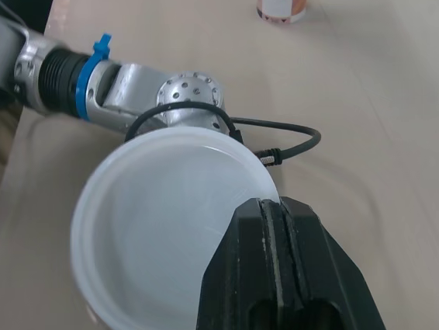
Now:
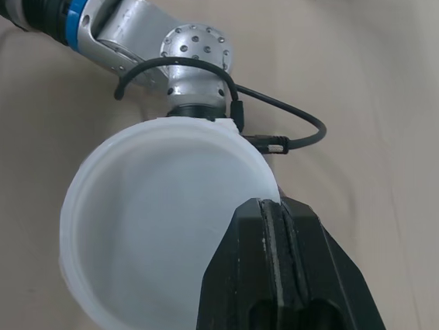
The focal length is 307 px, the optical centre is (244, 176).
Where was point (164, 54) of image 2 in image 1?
[159, 104]
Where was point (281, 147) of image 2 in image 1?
[272, 158]
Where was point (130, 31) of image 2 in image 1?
[128, 92]
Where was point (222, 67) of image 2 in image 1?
[213, 103]
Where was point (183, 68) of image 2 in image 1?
[178, 112]
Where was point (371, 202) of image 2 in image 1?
[392, 198]
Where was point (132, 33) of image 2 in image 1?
[130, 93]
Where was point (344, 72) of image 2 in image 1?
[335, 83]
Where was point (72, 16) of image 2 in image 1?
[79, 93]
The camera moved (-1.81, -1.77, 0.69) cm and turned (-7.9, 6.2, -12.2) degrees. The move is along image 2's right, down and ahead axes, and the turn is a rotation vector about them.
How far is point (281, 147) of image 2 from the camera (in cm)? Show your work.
In image 1: (272, 158)
Lens distortion: small
Corrected for the turn = (272, 158) rotated by (7.9, -6.2, 12.2) degrees = (247, 118)
Shift in x = 247 − 281 = -34 px
Pixels from centre = 247 − 244 = 3 px
Depth = (focal length × move right − pixels from centre × move ahead) / shift = (307 × (-1.81) − 3 × 0.69) / (-34) = (-555.67 − 2.07) / (-34) = -557.74 / (-34) = 16.4 cm
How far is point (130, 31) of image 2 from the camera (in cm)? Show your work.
In image 1: (128, 92)
Lens distortion: small
Corrected for the turn = (128, 92) rotated by (7.9, -6.2, 12.2) degrees = (108, 10)
Shift in x = 108 − 130 = -22 px
Pixels from centre = 108 − 244 = -136 px
Depth = (focal length × move right − pixels from centre × move ahead) / shift = (307 × (-1.81) − (-136) × 0.69) / (-22) = (-555.67 − (-93.84)) / (-22) = -461.83 / (-22) = 21.0 cm
